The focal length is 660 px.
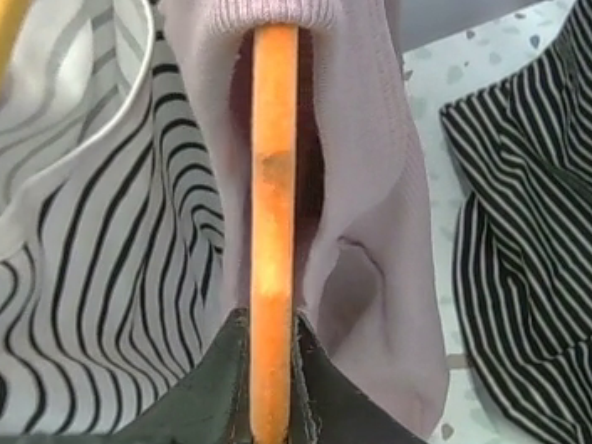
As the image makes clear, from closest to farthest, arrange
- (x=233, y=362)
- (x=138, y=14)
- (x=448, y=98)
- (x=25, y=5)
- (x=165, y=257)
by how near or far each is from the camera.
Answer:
(x=233, y=362)
(x=25, y=5)
(x=138, y=14)
(x=165, y=257)
(x=448, y=98)

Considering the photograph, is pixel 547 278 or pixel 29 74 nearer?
pixel 29 74

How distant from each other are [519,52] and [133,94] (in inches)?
18.34

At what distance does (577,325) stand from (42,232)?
1.226 ft

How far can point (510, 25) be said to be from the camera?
62.0 cm

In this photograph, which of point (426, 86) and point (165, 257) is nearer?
point (165, 257)

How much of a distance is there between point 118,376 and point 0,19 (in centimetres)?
14.0

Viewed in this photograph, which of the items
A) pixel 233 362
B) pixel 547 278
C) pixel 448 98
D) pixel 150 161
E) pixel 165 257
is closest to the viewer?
pixel 233 362

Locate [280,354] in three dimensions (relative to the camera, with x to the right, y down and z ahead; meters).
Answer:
(-0.002, 0.018, 0.089)

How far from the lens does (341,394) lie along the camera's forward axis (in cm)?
9.3

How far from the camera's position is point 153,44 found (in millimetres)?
222

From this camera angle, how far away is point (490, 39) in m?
0.61

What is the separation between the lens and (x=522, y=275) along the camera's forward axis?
48.2cm

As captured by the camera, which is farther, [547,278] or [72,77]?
[547,278]

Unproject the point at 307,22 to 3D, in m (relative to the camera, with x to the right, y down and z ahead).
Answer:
(0.001, -0.026, 0.088)

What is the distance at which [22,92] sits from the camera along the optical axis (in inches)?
7.98

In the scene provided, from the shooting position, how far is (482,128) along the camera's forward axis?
21.19 inches

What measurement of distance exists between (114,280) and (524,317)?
1.050ft

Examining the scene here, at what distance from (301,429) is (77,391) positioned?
169 millimetres

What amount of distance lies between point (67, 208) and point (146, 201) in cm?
4.9

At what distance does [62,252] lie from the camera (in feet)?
0.72

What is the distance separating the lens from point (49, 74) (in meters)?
0.21

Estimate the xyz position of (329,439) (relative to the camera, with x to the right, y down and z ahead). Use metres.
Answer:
(0.004, 0.026, 0.076)
